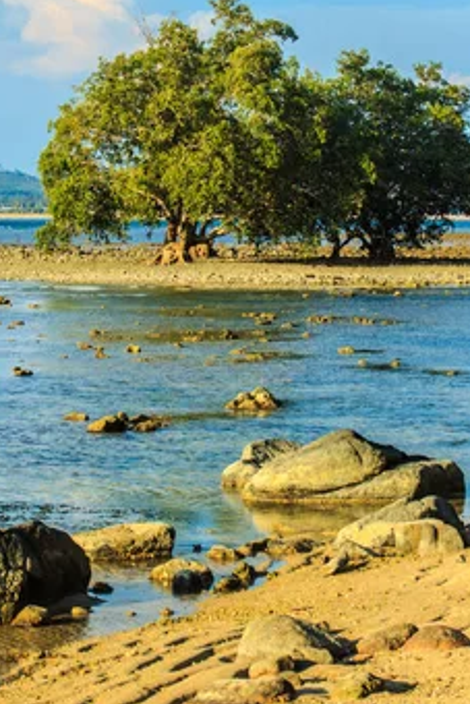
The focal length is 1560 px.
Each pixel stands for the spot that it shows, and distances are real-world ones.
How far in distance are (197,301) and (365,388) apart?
2087cm

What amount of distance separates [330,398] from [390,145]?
37.7m

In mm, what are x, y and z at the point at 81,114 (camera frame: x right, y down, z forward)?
(-5833, -9010, 58926)

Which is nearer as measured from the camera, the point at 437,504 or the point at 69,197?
the point at 437,504

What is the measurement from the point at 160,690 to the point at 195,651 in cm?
94

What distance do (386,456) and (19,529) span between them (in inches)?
217

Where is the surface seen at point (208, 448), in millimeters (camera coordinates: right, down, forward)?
(-349, 1245, 20359)

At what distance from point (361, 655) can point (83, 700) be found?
1.73 m

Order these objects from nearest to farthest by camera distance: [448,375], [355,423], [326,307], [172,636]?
[172,636] < [355,423] < [448,375] < [326,307]

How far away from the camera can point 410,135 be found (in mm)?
62365

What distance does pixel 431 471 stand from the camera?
16.6 metres

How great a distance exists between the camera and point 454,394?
25733 mm

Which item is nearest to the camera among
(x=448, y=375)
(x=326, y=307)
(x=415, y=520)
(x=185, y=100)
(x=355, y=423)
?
(x=415, y=520)

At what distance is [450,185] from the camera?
63.2 m

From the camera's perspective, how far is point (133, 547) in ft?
46.1

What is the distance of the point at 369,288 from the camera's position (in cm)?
5200

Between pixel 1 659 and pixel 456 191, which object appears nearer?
pixel 1 659

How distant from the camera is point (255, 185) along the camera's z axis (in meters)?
55.9

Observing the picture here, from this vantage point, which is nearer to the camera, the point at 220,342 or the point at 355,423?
the point at 355,423

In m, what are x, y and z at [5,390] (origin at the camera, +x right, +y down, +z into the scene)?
(-3.89, 0.64, 26.48)

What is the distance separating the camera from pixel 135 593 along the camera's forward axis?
12867mm

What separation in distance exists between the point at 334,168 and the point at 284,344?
26.0 meters

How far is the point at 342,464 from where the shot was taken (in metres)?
16.8
